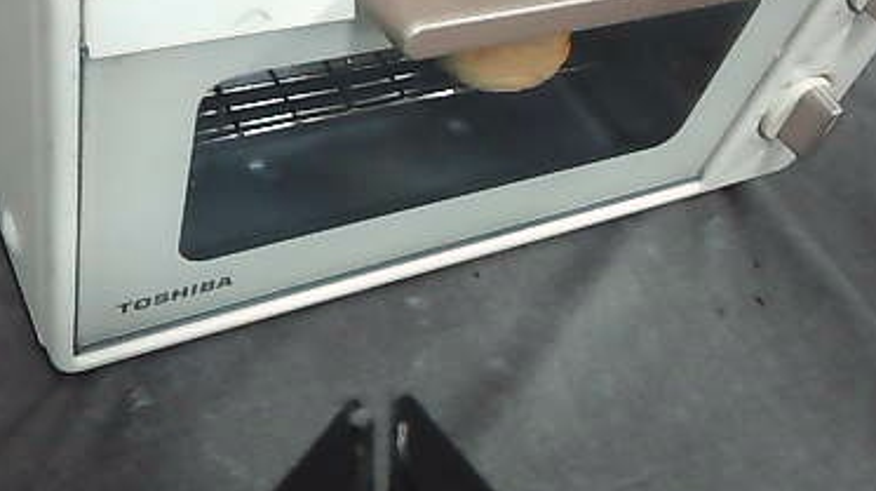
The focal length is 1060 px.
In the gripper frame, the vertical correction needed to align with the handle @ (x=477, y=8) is 13 millimetres up.
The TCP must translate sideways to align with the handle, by 25 millimetres to the right.
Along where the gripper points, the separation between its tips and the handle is 170 millimetres.
